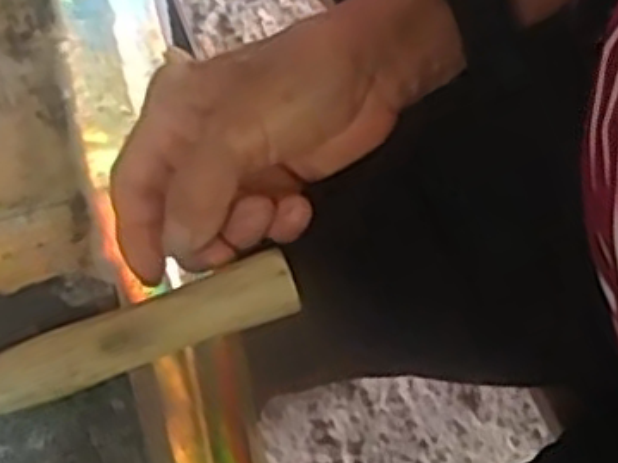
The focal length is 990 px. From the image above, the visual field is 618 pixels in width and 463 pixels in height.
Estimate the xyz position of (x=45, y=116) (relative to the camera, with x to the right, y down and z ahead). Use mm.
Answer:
(-120, -52, 462)

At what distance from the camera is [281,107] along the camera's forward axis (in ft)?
1.087

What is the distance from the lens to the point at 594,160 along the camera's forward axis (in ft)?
1.290

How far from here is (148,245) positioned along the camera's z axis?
15.08 inches

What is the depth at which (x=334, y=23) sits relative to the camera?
33.9cm

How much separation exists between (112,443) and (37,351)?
42mm

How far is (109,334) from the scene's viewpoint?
1.133 feet

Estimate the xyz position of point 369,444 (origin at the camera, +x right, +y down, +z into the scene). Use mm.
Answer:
(58, 203, 927)

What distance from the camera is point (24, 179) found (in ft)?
1.480

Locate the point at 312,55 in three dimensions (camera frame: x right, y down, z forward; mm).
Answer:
(1, -58, 335)

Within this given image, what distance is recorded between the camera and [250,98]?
332 millimetres

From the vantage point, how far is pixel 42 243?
1.442 ft

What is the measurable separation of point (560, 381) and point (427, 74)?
203 millimetres

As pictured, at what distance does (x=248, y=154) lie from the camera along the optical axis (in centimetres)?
33.2

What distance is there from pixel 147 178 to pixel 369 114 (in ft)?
0.285
